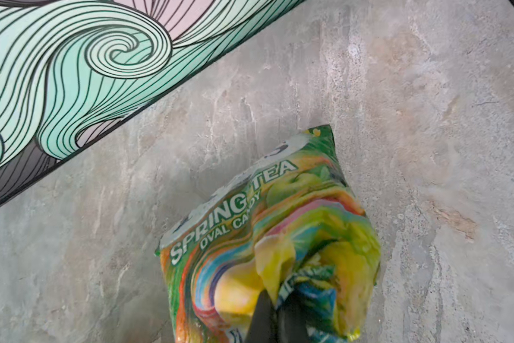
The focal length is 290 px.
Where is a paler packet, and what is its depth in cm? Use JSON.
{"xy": [282, 233], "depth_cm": 9.9}
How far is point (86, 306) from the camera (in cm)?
45.4
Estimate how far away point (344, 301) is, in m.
0.092
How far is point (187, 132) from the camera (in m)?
0.433
